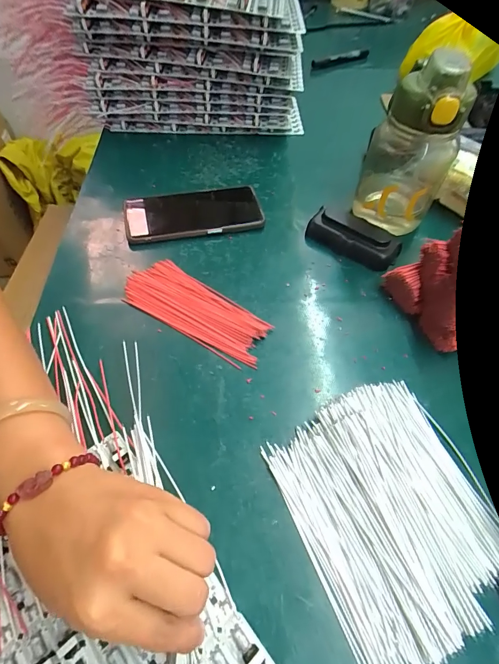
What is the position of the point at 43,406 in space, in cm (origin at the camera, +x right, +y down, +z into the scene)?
(-13.6, 4.9, 23.4)

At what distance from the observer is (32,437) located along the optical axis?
0.728ft

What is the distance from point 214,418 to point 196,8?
0.476 metres

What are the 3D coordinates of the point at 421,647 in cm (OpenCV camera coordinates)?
(10.3, 18.9, 21.2)

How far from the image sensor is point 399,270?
1.173 ft

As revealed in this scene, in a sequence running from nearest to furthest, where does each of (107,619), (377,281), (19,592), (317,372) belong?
(107,619), (19,592), (317,372), (377,281)

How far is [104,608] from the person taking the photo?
159 millimetres

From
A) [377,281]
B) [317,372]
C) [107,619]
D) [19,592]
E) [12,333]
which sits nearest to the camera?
[107,619]

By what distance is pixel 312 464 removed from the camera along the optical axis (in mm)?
271

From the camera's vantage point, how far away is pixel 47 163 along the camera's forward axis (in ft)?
3.955

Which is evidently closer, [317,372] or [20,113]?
[317,372]

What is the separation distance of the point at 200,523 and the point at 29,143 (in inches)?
56.25

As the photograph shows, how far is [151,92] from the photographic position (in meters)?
0.493

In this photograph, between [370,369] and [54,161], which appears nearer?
[370,369]

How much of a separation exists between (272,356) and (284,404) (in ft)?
0.163

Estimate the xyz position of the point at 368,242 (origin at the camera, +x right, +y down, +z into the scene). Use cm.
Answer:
(13.0, -9.8, 38.9)

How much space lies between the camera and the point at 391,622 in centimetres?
21.9

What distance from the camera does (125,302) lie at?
0.351 meters

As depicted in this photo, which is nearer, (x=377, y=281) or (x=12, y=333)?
(x=12, y=333)

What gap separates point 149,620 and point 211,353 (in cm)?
19.9

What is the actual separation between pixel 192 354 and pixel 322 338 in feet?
0.415

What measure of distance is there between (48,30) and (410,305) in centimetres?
58.3

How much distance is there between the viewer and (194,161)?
1.676ft
